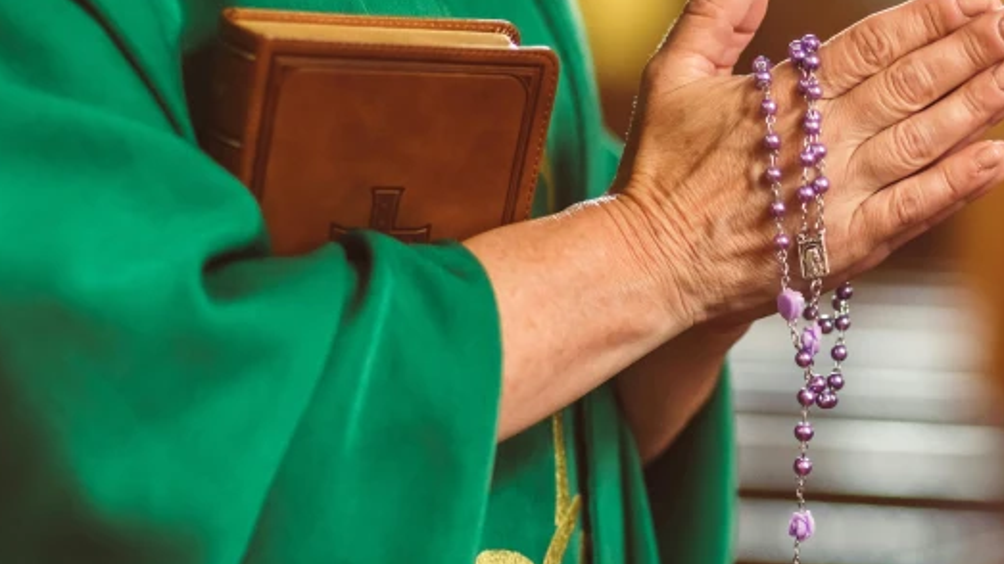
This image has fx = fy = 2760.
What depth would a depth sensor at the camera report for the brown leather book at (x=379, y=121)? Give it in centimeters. 104.6 centimetres
